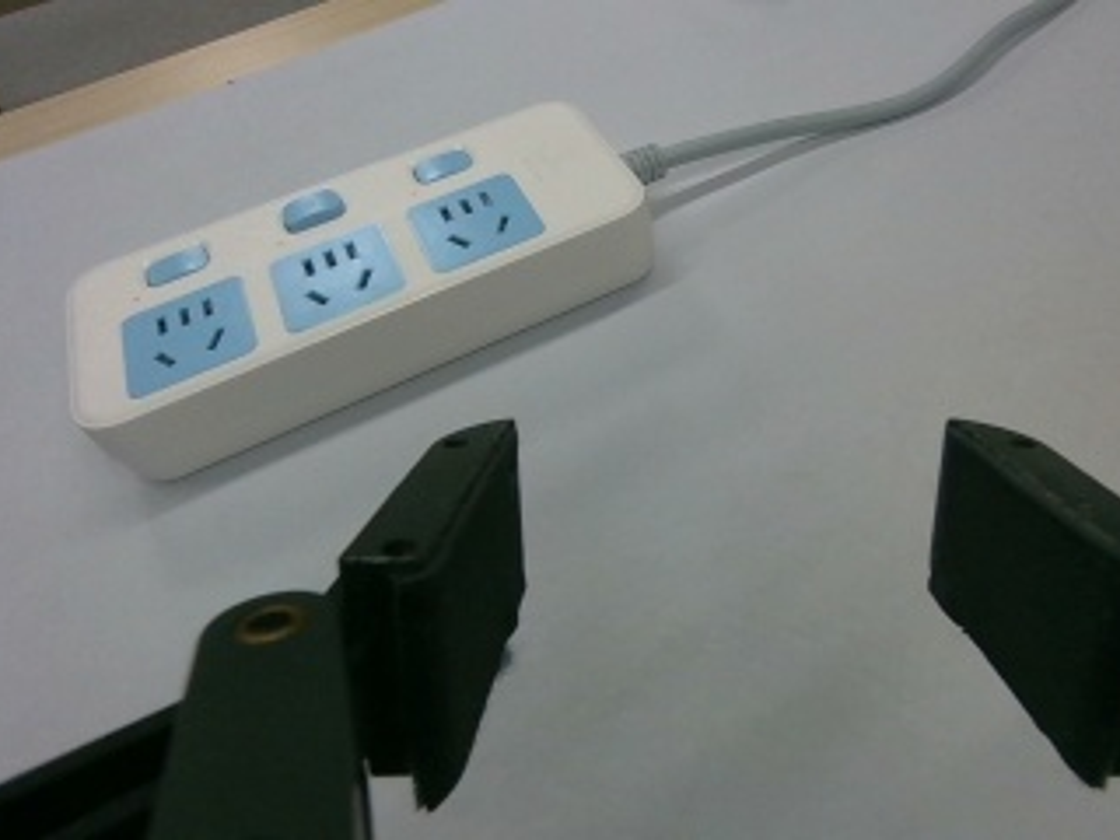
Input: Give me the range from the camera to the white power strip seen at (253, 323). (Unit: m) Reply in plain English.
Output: The camera sees the white power strip seen at (253, 323) at a depth of 0.206 meters.
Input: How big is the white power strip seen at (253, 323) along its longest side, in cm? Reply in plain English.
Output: The longest side of the white power strip seen at (253, 323) is approximately 16.4 centimeters.
